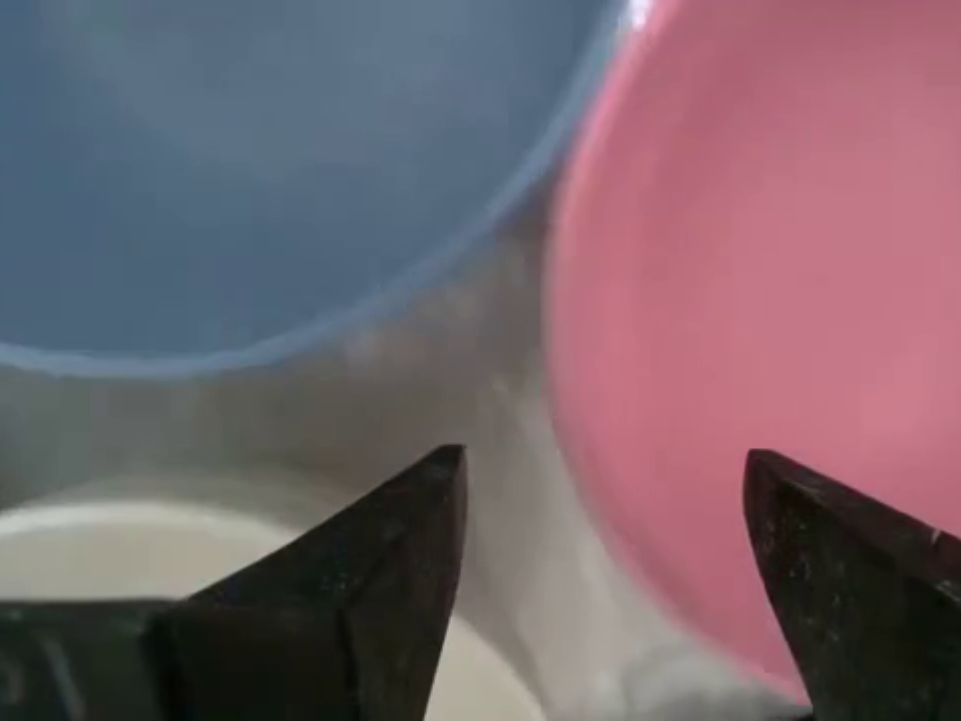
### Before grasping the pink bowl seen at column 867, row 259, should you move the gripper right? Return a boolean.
true

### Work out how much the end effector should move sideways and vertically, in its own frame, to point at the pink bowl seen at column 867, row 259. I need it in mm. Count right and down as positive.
[71, -23]

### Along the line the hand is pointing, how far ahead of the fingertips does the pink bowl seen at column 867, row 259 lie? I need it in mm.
67

